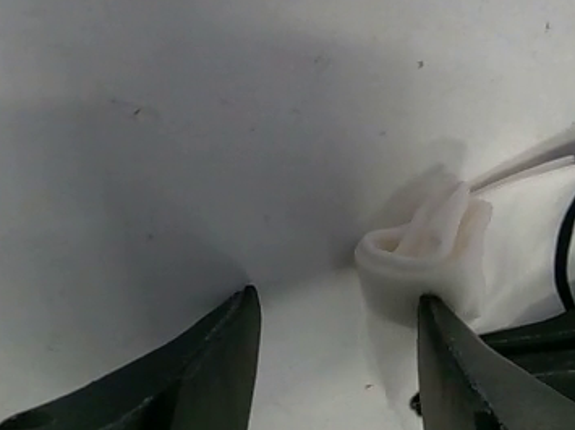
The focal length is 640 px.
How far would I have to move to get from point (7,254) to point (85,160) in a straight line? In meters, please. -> 0.02 m
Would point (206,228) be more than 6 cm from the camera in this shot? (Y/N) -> Y
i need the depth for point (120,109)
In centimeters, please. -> 11 cm
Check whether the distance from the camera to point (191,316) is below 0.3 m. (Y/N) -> Y
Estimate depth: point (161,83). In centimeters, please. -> 11 cm
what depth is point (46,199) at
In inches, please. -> 5 in
